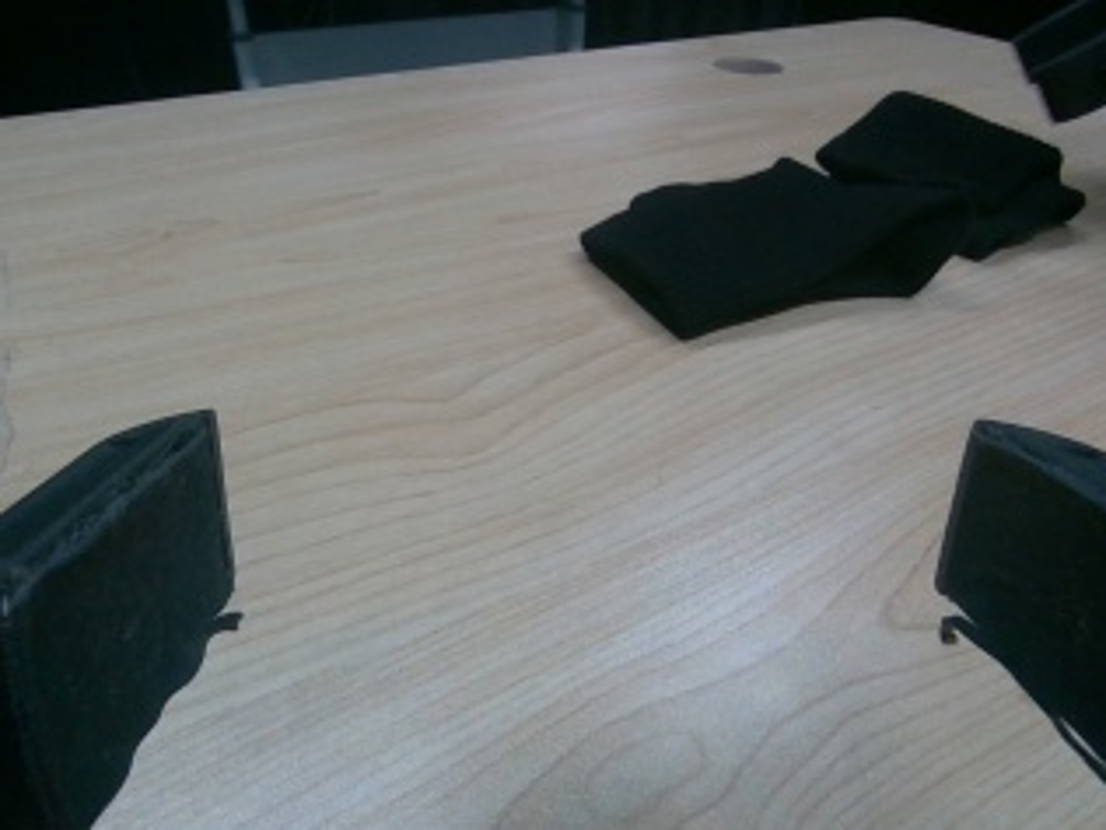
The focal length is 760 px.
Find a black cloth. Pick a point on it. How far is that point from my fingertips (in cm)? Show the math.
Where the fingertips would meet: at (579, 471), depth ~ 11.4 cm
Black cloth: at (918, 141), depth ~ 33.1 cm
Ahead = object depth - fingertip depth = 33.1 - 11.4 = 21.7 cm
Right of the fingertips ~ 16.7 cm
Down from the fingertips ~ -13.0 cm
Straight-line distance = sqrt(ahead**2 + right**2 + down**2) = sqrt(21.7**2 + 16.7**2 + (-13.0)**2) = 30.3 cm
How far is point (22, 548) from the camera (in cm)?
6.0
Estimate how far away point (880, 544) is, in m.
0.182
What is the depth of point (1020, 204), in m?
0.314
